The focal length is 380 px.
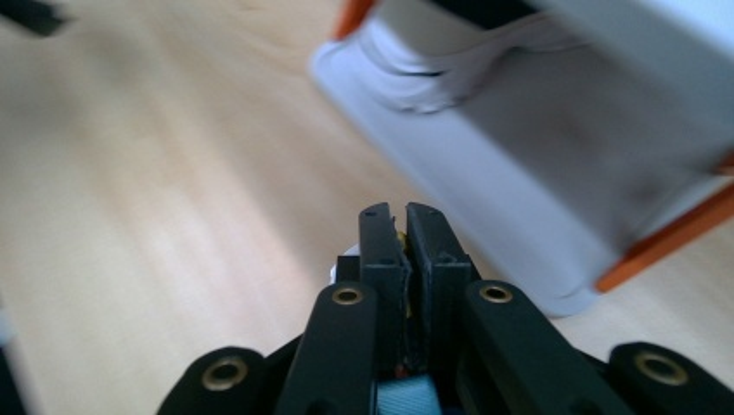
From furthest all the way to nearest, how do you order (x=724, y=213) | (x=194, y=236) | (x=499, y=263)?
(x=194, y=236)
(x=499, y=263)
(x=724, y=213)

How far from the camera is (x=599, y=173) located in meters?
0.233

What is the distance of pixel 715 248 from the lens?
0.218 metres

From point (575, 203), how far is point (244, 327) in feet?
0.690

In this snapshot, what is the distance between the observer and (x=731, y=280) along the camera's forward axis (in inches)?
8.29

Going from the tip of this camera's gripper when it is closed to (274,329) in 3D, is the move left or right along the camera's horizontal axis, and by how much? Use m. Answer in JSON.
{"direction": "left", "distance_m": 0.062}

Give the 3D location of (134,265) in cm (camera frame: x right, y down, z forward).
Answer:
(-14.7, 3.7, 23.7)

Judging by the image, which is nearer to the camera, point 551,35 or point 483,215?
point 483,215

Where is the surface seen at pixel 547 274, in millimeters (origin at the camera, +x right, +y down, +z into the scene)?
(103, 38, 212)

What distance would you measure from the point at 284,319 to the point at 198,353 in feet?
0.173

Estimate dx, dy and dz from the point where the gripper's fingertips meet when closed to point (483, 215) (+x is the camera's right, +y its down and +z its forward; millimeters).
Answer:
(62, -2, 115)

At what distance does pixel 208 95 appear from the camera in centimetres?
28.1

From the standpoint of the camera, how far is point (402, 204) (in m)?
0.240

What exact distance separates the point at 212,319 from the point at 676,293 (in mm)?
266

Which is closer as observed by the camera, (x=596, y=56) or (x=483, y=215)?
(x=483, y=215)

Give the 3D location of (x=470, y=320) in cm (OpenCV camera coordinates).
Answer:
(1.8, 2.0, 6.6)

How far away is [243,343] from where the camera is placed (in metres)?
0.215

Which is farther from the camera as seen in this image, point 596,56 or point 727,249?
point 596,56

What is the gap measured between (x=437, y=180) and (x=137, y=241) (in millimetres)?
197

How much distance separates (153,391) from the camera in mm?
209

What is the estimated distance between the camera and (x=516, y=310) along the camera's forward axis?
65 millimetres

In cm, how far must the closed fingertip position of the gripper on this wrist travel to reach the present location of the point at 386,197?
13.0

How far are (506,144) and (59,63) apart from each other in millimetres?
353

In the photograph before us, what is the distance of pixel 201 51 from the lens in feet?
0.977

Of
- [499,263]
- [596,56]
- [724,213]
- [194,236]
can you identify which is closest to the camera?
[724,213]

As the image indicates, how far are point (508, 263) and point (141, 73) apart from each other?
30.3 centimetres

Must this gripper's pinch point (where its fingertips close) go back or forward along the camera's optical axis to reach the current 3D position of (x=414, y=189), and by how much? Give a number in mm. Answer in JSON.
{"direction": "forward", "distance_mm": 130}
